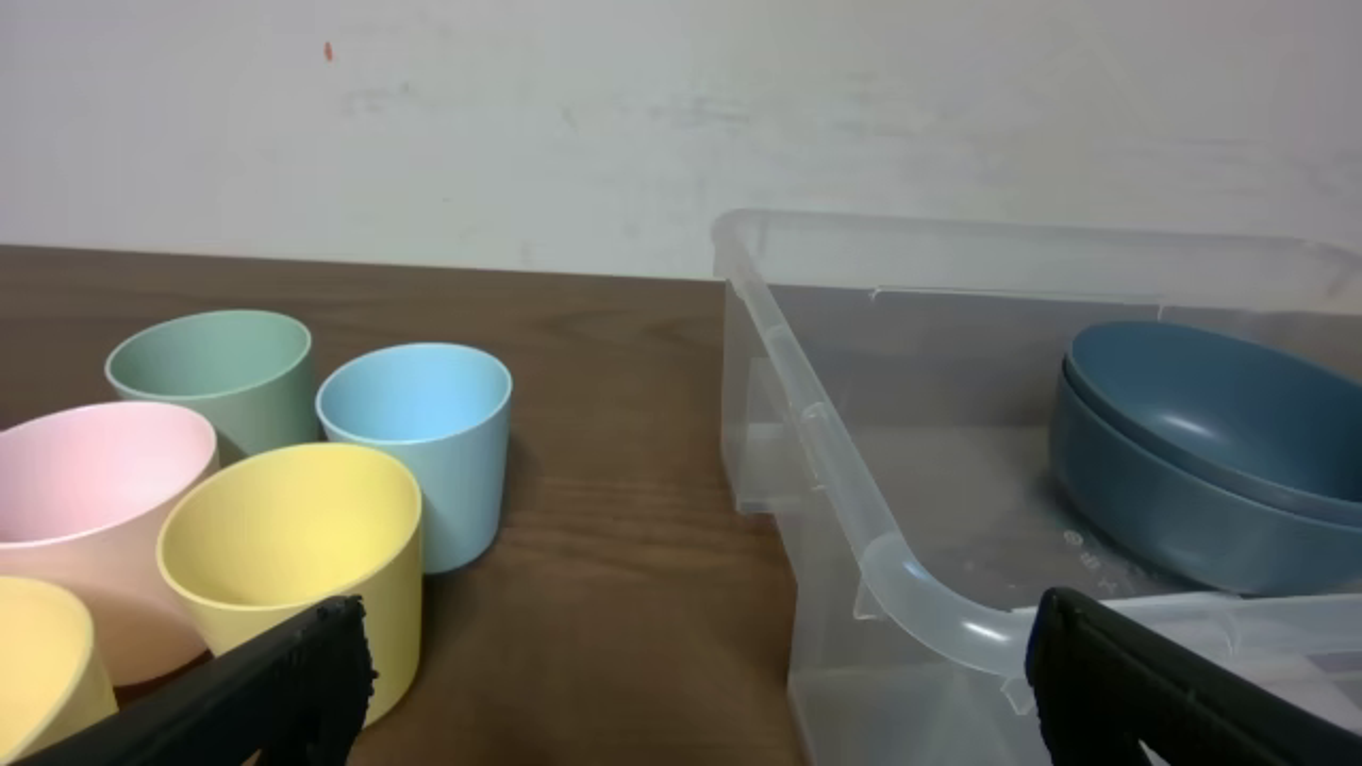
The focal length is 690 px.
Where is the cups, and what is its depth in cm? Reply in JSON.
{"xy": [320, 511], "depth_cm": 25.9}
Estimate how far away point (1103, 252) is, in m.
0.397
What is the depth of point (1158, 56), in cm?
54.8
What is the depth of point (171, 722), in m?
0.064
